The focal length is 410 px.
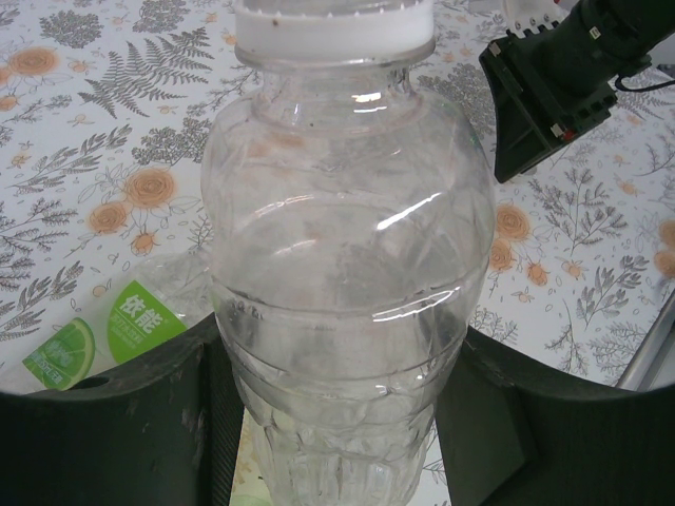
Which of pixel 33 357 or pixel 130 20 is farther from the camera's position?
pixel 130 20

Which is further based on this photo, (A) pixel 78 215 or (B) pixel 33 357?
(A) pixel 78 215

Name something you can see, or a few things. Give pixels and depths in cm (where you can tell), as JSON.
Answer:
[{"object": "white cap", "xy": [333, 27]}, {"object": "clear unlabelled bottle", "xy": [338, 242]}, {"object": "green-labelled bottle", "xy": [127, 320], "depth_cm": 24.1}]

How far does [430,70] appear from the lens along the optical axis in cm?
47.9

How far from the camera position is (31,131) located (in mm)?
361

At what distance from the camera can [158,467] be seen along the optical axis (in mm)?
73

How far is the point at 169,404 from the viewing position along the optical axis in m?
0.077

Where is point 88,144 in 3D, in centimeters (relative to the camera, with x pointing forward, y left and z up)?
(36.3, 21.8, 9.7)

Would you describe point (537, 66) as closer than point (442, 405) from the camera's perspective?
No

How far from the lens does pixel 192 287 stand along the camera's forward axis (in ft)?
1.026

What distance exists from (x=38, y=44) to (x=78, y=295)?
287 mm

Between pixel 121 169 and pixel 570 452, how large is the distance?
38.4 cm

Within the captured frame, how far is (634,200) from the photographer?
0.427 metres

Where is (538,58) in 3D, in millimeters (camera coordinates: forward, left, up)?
(312, -156, 149)

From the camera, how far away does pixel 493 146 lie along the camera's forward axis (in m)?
0.433

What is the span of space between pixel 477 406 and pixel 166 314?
209mm

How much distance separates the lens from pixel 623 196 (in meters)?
0.427
